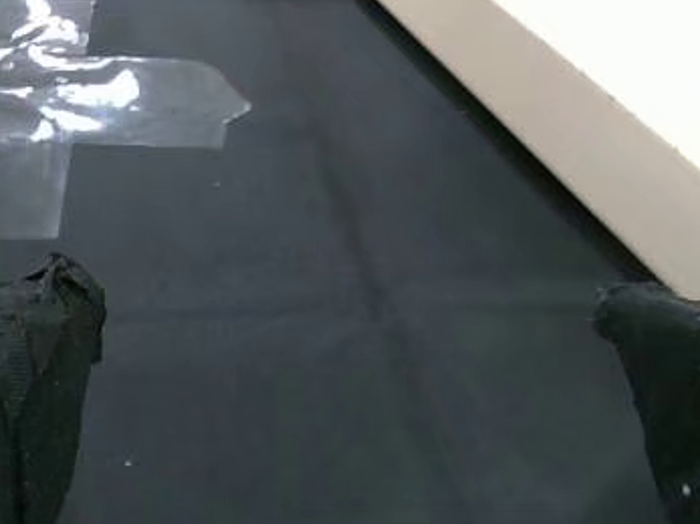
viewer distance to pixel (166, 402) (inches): 7
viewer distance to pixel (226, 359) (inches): 7
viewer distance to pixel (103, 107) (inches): 10
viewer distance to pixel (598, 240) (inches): 9
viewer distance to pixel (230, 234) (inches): 9
